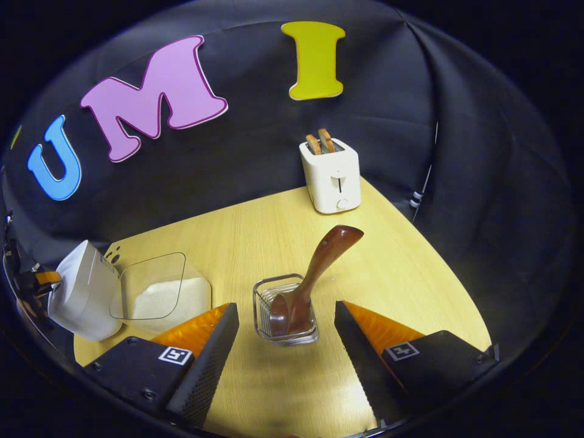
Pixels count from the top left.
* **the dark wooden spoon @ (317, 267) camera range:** 198 mm
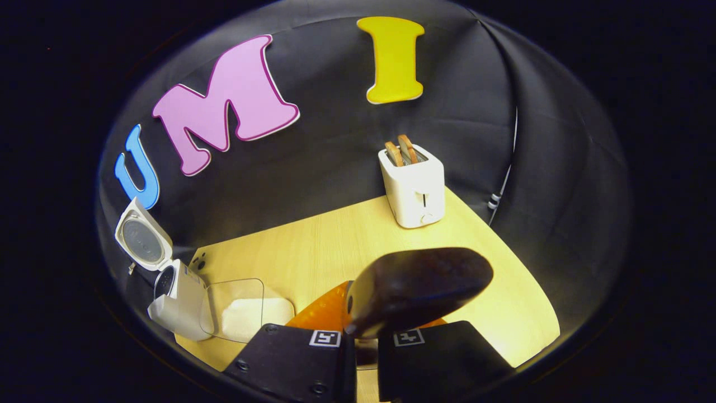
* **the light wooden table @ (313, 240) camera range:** 496 mm
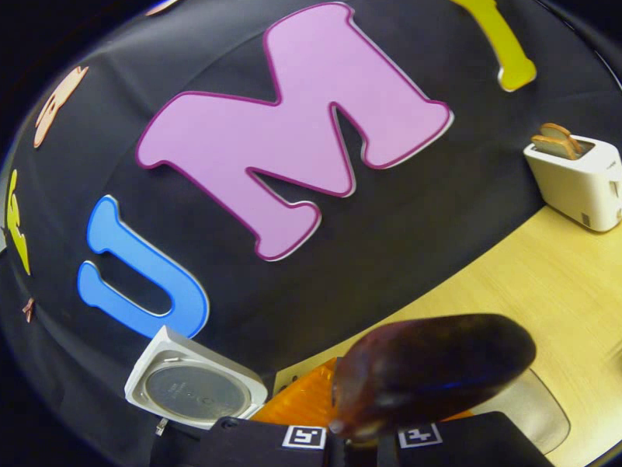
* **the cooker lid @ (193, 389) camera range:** 302 mm
